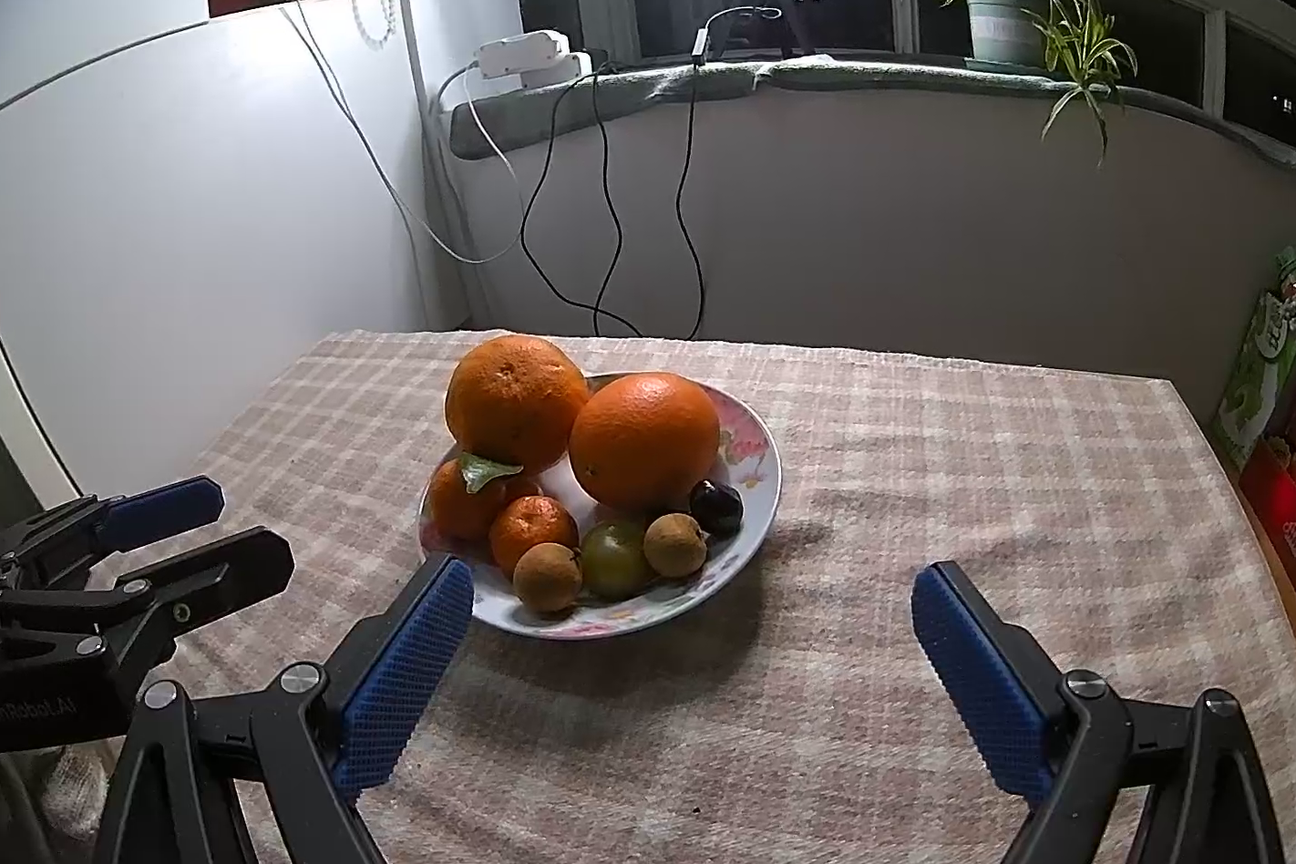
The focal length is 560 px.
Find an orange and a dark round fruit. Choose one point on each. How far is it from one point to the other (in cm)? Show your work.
Orange: pixel (646, 437), depth ≈ 23.7 cm
Dark round fruit: pixel (717, 507), depth ≈ 23.2 cm
Difference across the image ≈ 4.2 cm
Depth difference = 23.7 - 23.2 = 0.5 cm
Straight-line distance = √(difference across the image² + depth difference²) = √(4.2² + 0.5²) = 4.2 cm
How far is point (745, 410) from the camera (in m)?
0.287
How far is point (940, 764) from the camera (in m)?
0.155
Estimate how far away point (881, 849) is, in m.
0.133
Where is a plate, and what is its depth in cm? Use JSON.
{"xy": [747, 461], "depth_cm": 26.7}
